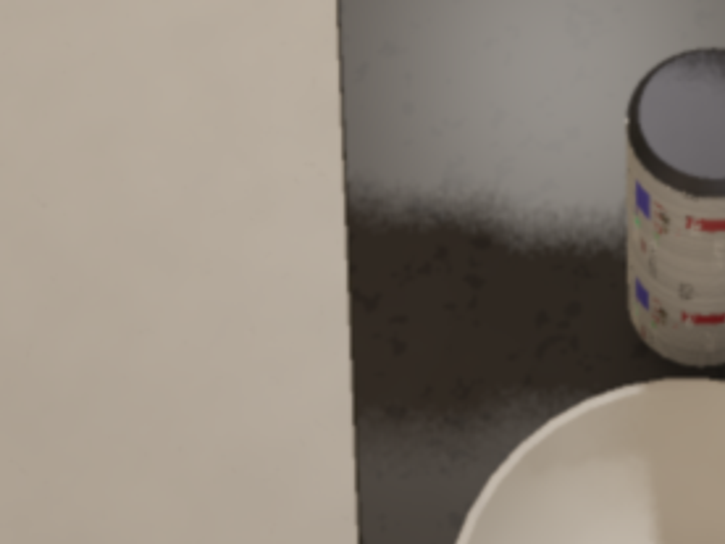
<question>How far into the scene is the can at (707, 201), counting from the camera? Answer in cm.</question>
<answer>44.3 cm</answer>
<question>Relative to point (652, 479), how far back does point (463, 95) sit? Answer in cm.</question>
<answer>9.4 cm</answer>
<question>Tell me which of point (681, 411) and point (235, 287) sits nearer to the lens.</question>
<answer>point (681, 411)</answer>
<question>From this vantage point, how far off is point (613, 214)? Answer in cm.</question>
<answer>58.9 cm</answer>
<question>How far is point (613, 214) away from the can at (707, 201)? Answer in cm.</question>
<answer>14.6 cm</answer>
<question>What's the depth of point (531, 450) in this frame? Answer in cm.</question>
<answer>51.7 cm</answer>
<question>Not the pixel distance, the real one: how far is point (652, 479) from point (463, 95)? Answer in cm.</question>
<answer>18.1 cm</answer>
